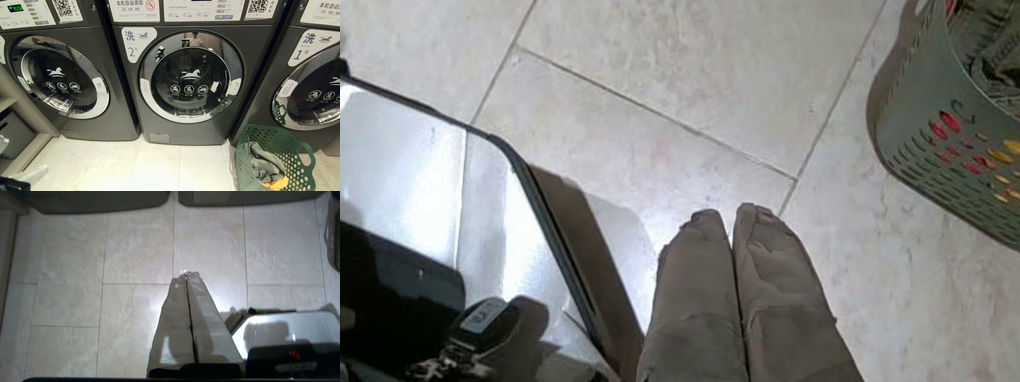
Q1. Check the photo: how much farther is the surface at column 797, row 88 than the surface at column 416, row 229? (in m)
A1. 0.258 meters

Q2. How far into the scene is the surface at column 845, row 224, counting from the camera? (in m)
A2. 0.669 meters

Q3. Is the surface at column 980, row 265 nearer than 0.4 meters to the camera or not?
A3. no

